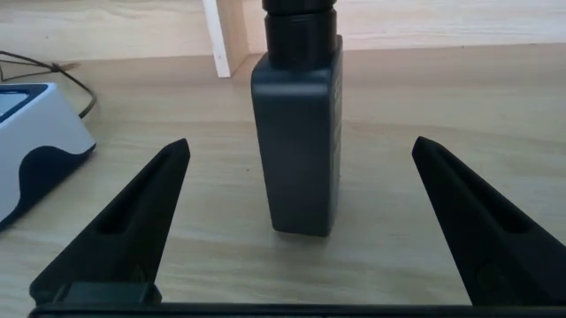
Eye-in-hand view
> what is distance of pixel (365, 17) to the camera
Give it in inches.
Maybe 16.8 inches.
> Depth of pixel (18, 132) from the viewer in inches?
Somewhere near 8.0 inches.
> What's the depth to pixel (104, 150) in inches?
11.0 inches or so.
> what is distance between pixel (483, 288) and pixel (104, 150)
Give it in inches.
Estimated: 12.0 inches.
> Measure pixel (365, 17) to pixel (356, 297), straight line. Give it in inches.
Best guess: 16.0 inches.
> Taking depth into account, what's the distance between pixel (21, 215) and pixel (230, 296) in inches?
About 7.1 inches, straight-line.
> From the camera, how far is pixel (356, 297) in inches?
5.7 inches, roughly.
